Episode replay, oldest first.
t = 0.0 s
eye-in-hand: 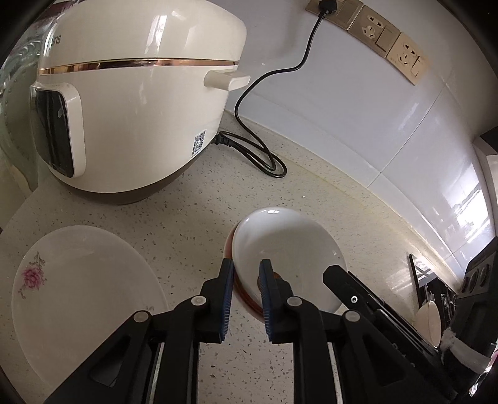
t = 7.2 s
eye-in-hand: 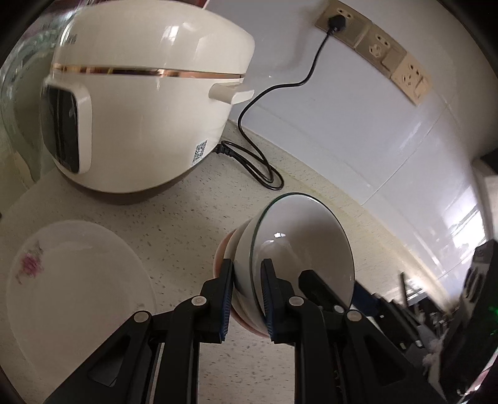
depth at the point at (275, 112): 34.1 centimeters
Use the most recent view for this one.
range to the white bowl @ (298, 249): 16.1 centimeters
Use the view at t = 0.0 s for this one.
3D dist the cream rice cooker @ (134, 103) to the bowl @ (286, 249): 16.8 centimeters
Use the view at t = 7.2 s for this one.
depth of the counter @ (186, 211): 23.1 centimeters
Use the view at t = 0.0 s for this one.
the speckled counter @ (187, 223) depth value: 20.6 centimeters
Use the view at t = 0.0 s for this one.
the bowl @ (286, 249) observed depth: 15.9 centimeters
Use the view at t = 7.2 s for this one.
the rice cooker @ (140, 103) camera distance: 11.1 centimeters
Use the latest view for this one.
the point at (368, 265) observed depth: 33.2 centimeters
